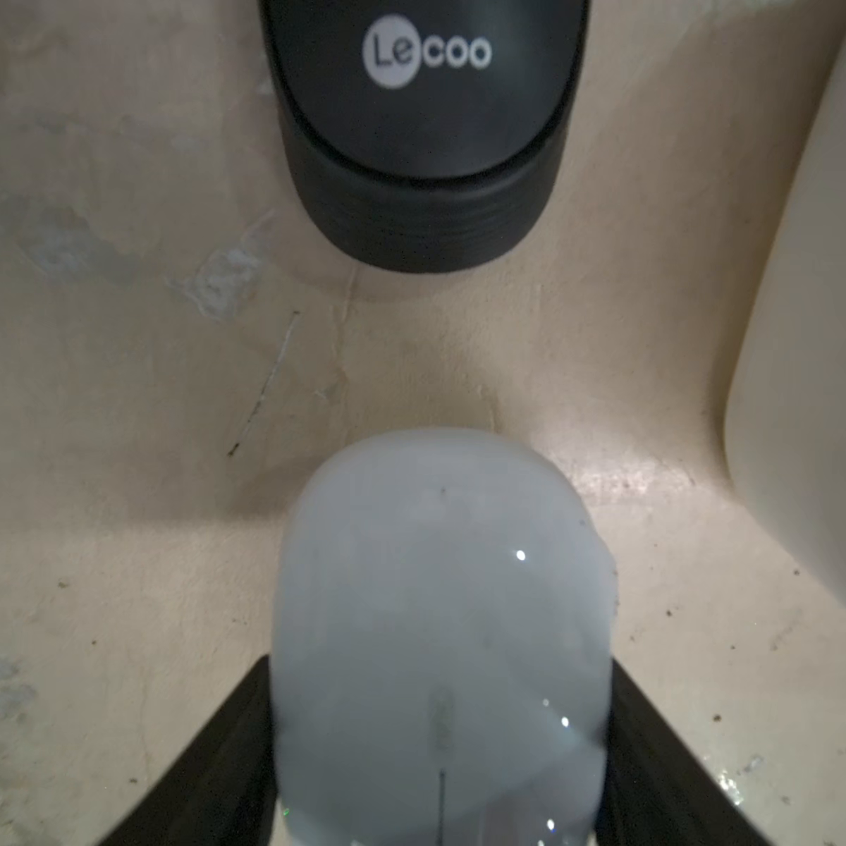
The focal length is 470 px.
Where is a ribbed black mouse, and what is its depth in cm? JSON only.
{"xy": [427, 92], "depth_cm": 7.6}
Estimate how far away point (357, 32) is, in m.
0.07
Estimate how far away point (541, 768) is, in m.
0.07
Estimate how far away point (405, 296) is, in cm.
11.3
